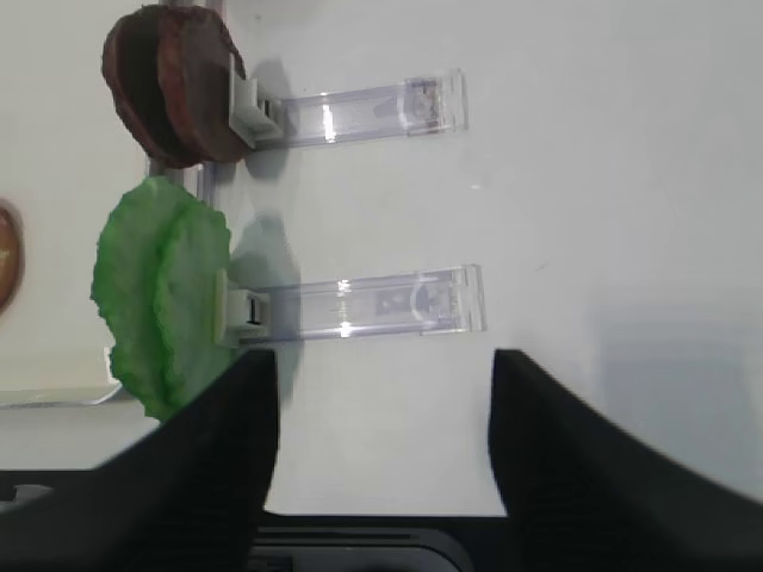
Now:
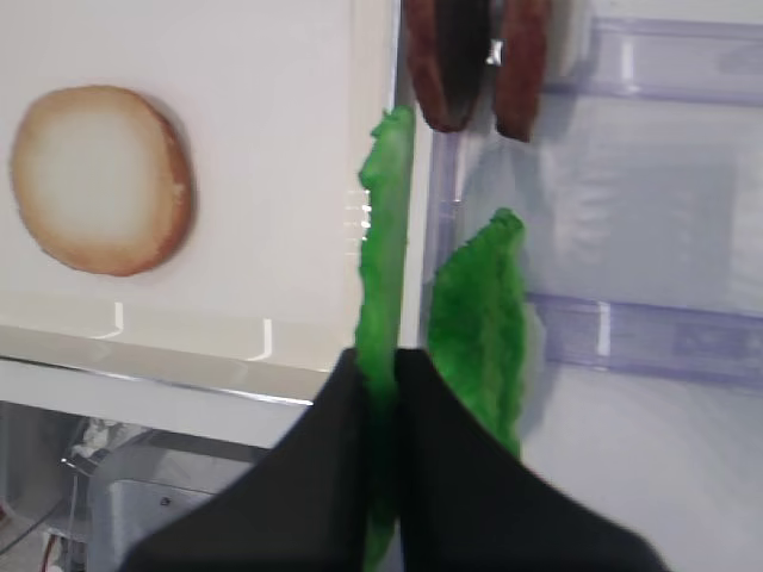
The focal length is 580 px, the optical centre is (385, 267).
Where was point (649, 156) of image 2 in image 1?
[341, 179]
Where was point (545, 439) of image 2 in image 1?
[297, 413]
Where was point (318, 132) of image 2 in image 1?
[114, 201]
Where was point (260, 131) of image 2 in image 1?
[72, 208]
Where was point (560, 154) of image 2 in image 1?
[281, 187]
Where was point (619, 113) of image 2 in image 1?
[317, 154]
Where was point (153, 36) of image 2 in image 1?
[2, 157]
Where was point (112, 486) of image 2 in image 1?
out of view
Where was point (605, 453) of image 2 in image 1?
[345, 416]
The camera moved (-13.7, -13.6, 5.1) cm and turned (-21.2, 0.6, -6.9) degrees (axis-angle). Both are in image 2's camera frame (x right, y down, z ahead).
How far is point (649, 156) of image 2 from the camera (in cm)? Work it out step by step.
Same point in image 1: (341, 179)
Lens distortion: small
Without the rotation = (341, 179) rotated by (21.2, -0.6, 6.9) degrees = (355, -71)
Parallax in x = 355 - 649 = -294 px
Pixels from centre = 355 - 385 = -30 px
Depth = (focal length * move right - pixels from centre * move ahead) / parallax = (580 * (-13.7) - (-30) * 5.1) / (-294) = (-7946 - (-153)) / (-294) = -7793 / (-294) = 26.5 cm
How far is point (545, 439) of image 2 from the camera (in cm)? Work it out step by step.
Same point in image 1: (297, 413)
Lens distortion: small
Without the rotation = (297, 413) rotated by (21.2, -0.6, 6.9) degrees = (289, 184)
Parallax in x = 289 - 545 = -256 px
Pixels from centre = 289 - 385 = -96 px
Depth = (focal length * move right - pixels from centre * move ahead) / parallax = (580 * (-13.7) - (-96) * 5.1) / (-256) = (-7946 - (-489.6)) / (-256) = -7456.4 / (-256) = 29.1 cm
